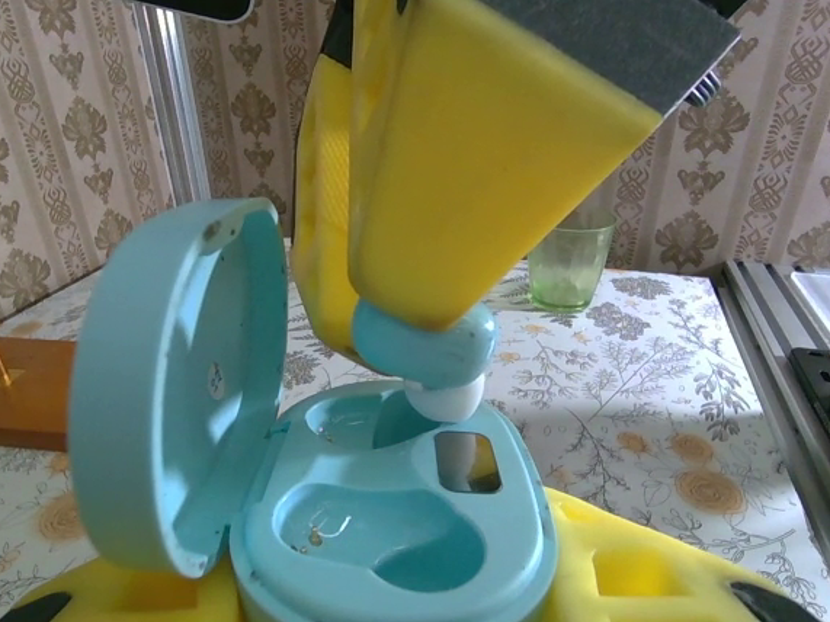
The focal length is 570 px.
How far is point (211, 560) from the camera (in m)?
0.062
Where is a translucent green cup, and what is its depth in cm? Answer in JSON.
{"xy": [567, 262], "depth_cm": 53.8}
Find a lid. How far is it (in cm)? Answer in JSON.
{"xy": [189, 353], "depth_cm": 7.6}
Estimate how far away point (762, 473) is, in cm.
36.7
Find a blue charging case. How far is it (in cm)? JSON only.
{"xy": [387, 535], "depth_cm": 6.9}
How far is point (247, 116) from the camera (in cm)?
77.8
